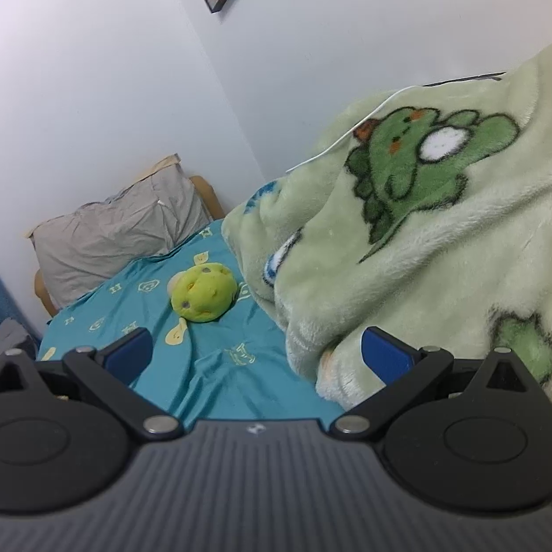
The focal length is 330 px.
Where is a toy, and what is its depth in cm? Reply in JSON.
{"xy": [202, 292], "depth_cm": 60.9}
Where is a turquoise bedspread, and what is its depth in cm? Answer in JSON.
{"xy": [226, 367], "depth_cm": 47.0}
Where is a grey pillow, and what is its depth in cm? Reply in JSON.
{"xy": [81, 248], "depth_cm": 102.2}
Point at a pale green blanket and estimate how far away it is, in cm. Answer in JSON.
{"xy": [451, 224], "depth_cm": 16.3}
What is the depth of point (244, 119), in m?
1.265
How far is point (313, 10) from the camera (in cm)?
61.7
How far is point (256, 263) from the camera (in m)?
0.388
